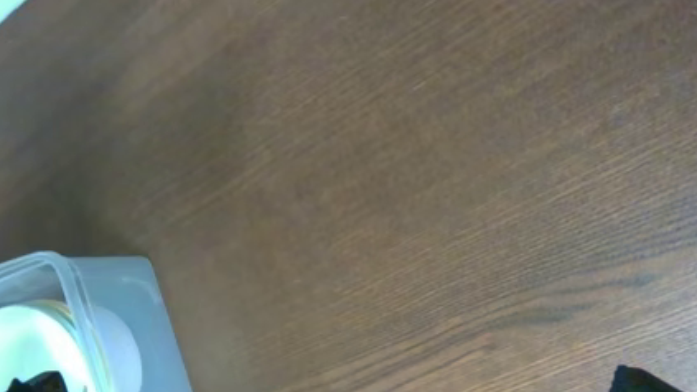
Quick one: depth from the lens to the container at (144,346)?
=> ~364 mm
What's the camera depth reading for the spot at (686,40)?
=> ~307 mm
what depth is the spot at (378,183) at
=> ~359 mm
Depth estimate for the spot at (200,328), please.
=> ~398 mm
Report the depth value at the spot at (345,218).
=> ~366 mm
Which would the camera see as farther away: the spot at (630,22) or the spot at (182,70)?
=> The spot at (182,70)
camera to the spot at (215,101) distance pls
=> ~399 mm
